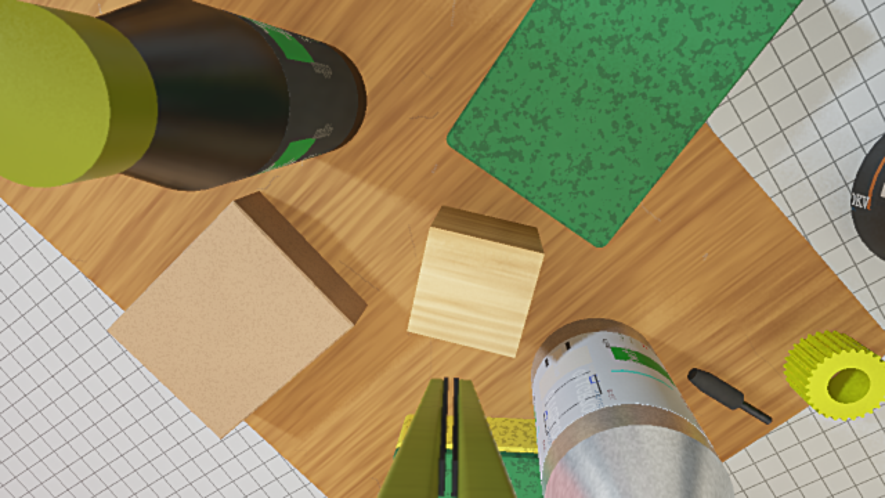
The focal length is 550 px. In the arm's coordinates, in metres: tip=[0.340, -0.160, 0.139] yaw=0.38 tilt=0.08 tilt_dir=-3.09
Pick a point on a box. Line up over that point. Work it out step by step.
Box: at (238, 314)
Spot straight below the gripper: (472, 266)
Error right in the picture: about -0.099 m
Error up in the picture: about -0.030 m
Picture right, in the arm's axes = (cos(yaw), sin(yaw)) = (cos(0.38), sin(0.38)) = (0.929, 0.371)
Picture up, in the arm's axes = (-sin(yaw), cos(yaw)) = (-0.371, 0.929)
Move = error right * picture right + error up * picture up = -0.099 * (0.929, 0.371) + (-0.030) * (-0.371, 0.929) = (-0.081, -0.065) m
Target = tip + move = (0.340, -0.160) + (-0.081, -0.065) = (0.259, -0.225) m
Distance to move = sqrt((-0.081)^2 + (-0.065)^2) = 0.104 m
Already lined up (within 0.02 m)? 0.104 >= 0.02, so no
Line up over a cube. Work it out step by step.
Cube: at (476, 281)
Spot straight below the gripper: (472, 266)
Error right in the picture: about 0.001 m
Error up in the picture: about -0.005 m
Picture right, in the arm's axes = (cos(yaw), sin(yaw)) = (cos(0.38), sin(0.38)) = (0.929, 0.371)
Picture up, in the arm's axes = (-sin(yaw), cos(yaw)) = (-0.371, 0.929)
Move = error right * picture right + error up * picture up = 0.001 * (0.929, 0.371) + (-0.005) * (-0.371, 0.929) = (0.003, -0.004) m
Target = tip + move = (0.340, -0.160) + (0.003, -0.004) = (0.343, -0.164) m
Distance to move = sqrt(0.003^2 + (-0.004)^2) = 0.005 m
Already lined up (within 0.02 m)? 0.005 < 0.02, so yes
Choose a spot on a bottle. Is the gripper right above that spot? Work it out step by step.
Bottle: at (617, 419)
Spot straight below the gripper: (472, 266)
Error right in the picture: about 0.047 m
Error up in the picture: about -0.035 m
Picture right, in the arm's axes = (cos(yaw), sin(yaw)) = (cos(0.38), sin(0.38)) = (0.929, 0.371)
Picture up, in the arm's axes = (-sin(yaw), cos(yaw)) = (-0.371, 0.929)
Move = error right * picture right + error up * picture up = 0.047 * (0.929, 0.371) + (-0.035) * (-0.371, 0.929) = (0.057, -0.015) m
Target = tip + move = (0.340, -0.160) + (0.057, -0.015) = (0.397, -0.175) m
Distance to move = sqrt(0.057^2 + (-0.015)^2) = 0.059 m
Lined up (within 0.02 m)? 0.059 >= 0.02, so no
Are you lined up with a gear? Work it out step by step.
Gear: at (844, 386)
Spot straight below the gripper: (472, 266)
Error right in the picture: about 0.156 m
Error up in the picture: about -0.056 m
Picture right, in the arm's axes = (cos(yaw), sin(yaw)) = (cos(0.38), sin(0.38)) = (0.929, 0.371)
Picture up, in the arm's axes = (-sin(yaw), cos(yaw)) = (-0.371, 0.929)
Move = error right * picture right + error up * picture up = 0.156 * (0.929, 0.371) + (-0.056) * (-0.371, 0.929) = (0.166, 0.006) m
Target = tip + move = (0.340, -0.160) + (0.166, 0.006) = (0.506, -0.154) m
Distance to move = sqrt(0.166^2 + 0.006^2) = 0.166 m
Lined up (within 0.02 m)? 0.166 >= 0.02, so no
